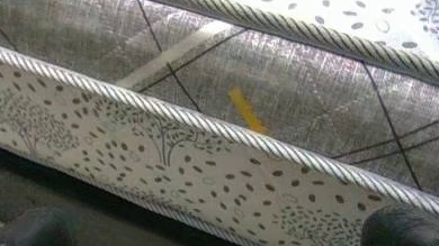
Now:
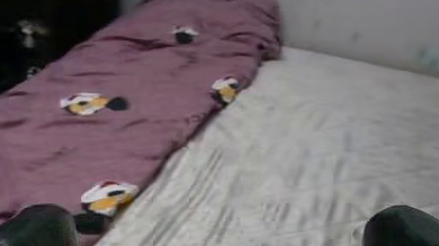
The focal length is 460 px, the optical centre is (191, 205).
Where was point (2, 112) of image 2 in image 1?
out of view
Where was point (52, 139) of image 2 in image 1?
out of view
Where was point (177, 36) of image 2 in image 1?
out of view
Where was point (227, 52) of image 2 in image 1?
out of view
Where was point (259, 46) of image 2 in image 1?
out of view
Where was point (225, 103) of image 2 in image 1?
out of view
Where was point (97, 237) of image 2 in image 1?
out of view
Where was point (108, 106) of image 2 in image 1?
out of view
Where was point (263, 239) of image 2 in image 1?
out of view
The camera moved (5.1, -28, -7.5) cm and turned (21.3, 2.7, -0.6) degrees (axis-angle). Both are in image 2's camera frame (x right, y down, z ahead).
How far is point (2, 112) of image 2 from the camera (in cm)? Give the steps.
Same point in image 1: out of view, so can't triangulate
Estimated depth ≈ 89.7 cm
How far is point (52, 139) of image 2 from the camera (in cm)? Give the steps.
Same point in image 1: out of view, so can't triangulate
Estimated depth ≈ 83.5 cm
